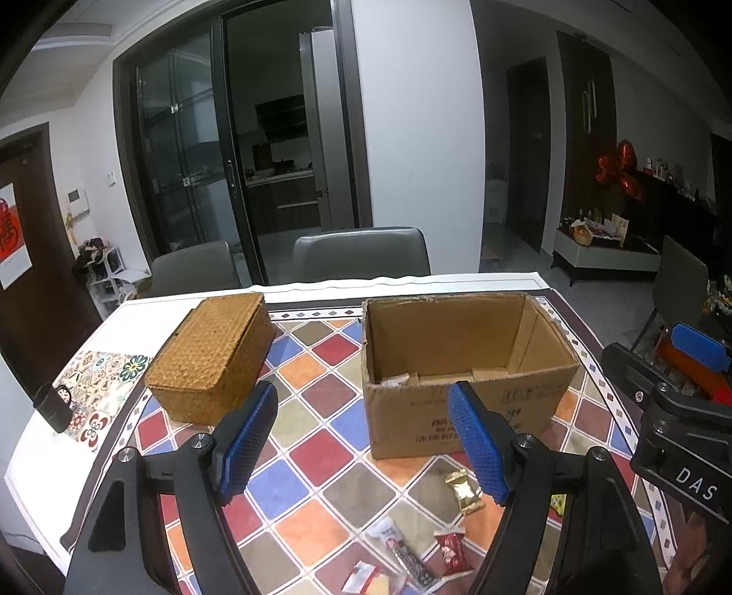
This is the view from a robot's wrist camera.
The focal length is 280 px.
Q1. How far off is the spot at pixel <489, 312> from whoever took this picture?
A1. 36.2 cm

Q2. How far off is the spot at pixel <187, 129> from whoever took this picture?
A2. 116.8 cm

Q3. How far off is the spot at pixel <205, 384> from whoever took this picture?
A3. 33.5 cm

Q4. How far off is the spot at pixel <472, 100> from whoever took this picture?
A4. 99.7 cm

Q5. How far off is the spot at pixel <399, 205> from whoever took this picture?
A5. 133.8 cm

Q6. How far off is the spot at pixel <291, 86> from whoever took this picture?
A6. 246.8 cm

